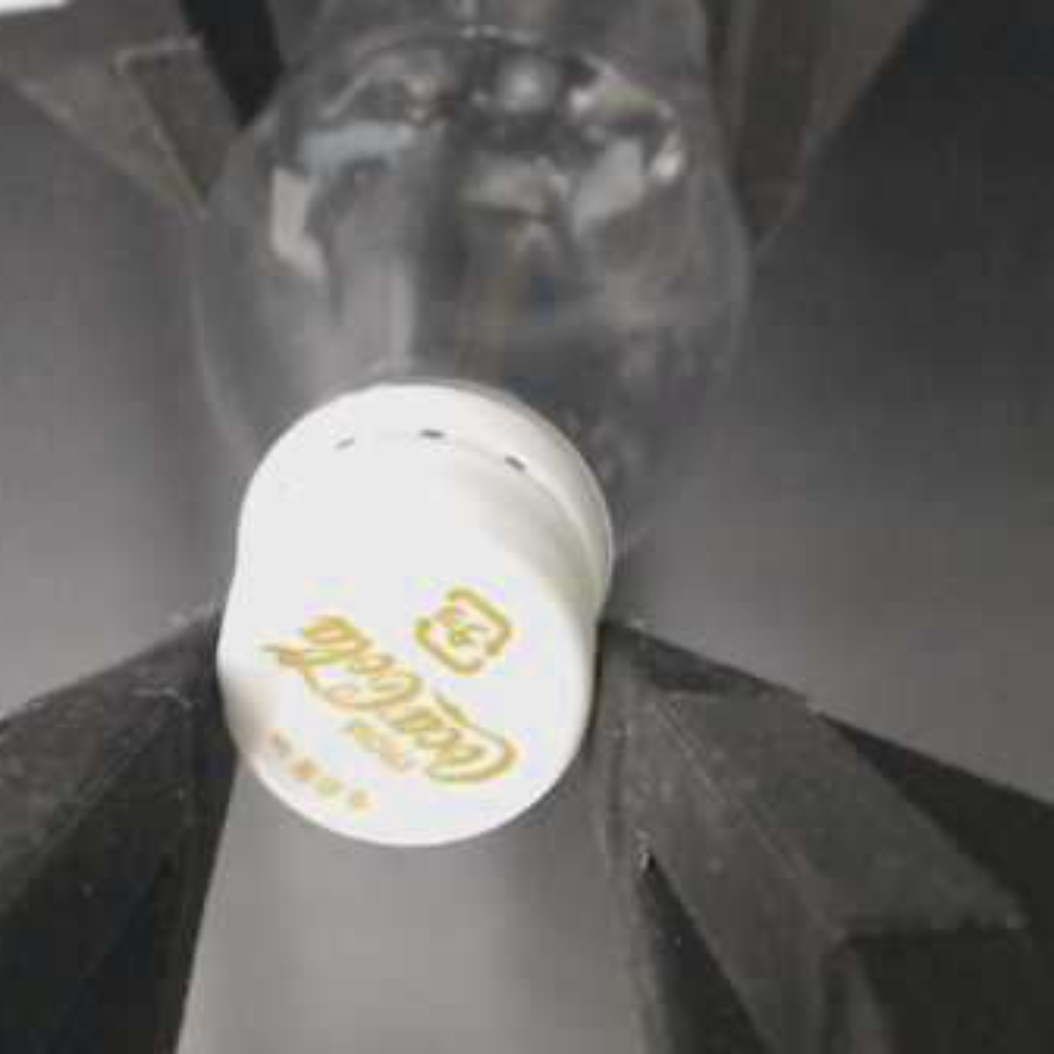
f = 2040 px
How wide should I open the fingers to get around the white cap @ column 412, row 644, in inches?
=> around 1.1 in
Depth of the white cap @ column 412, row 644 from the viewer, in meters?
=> around 0.157 m
